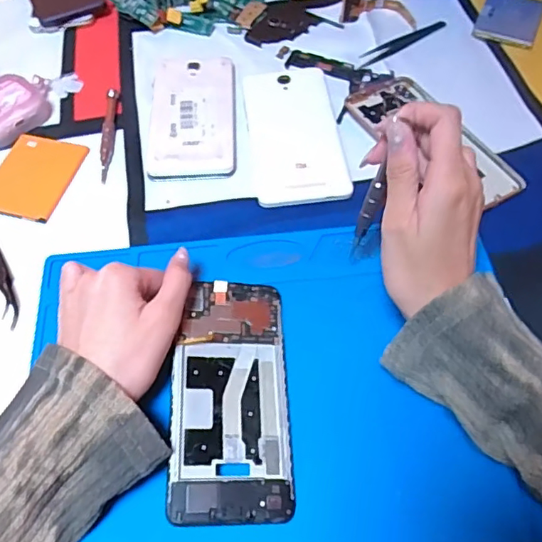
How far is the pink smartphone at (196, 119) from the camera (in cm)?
47.1
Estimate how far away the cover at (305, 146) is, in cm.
45.8
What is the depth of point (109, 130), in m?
0.461
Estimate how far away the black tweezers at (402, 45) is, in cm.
52.2
